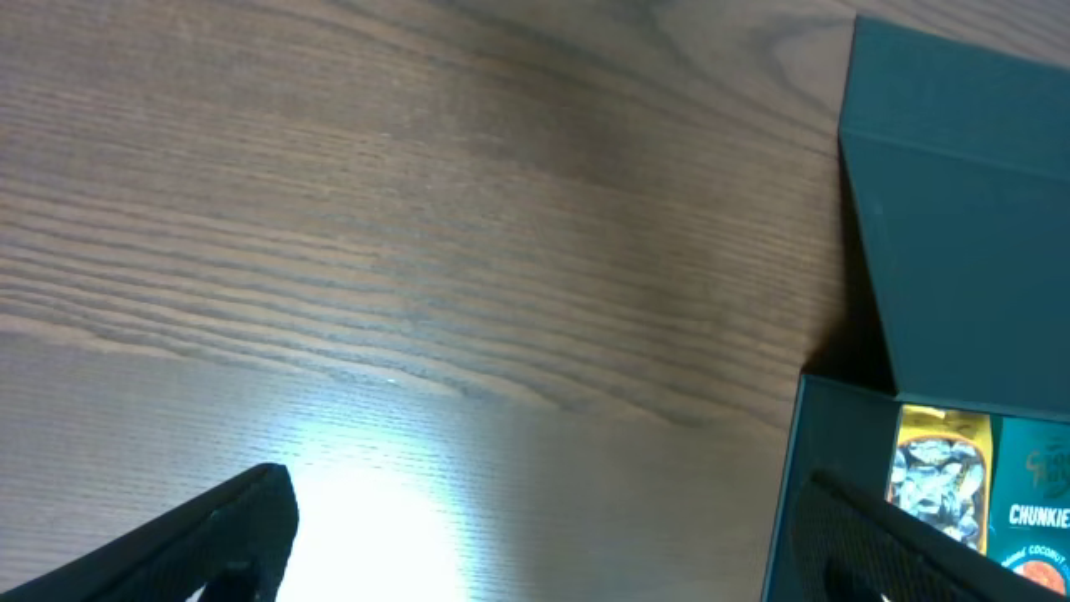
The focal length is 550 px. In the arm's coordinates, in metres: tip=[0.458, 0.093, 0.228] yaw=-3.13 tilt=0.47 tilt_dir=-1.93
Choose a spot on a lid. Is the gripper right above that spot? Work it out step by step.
Lid: at (957, 109)
Going straight down, the gripper lands at: (465, 348)
Error right in the image ≈ 0.338 m
Error up in the image ≈ 0.166 m
Image right, in the arm's axes = (cos(yaw), sin(yaw)) = (cos(-3.13), sin(-3.13)) = (-1.000, -0.012)
Image up, in the arm's axes = (-sin(yaw), cos(yaw)) = (0.012, -1.000)
Move = error right × image right + error up × image up = 0.338 × (-1.000, -0.012) + 0.166 × (0.012, -1.000) = (-0.336, -0.170) m
New position = tip + move = (0.458, 0.093) + (-0.336, -0.170) = (0.122, -0.077) m
Distance to move = √((-0.336)² + (-0.170)²) = 0.377 m
Lined up (within 0.02 m)? 0.377 ≥ 0.02, so no
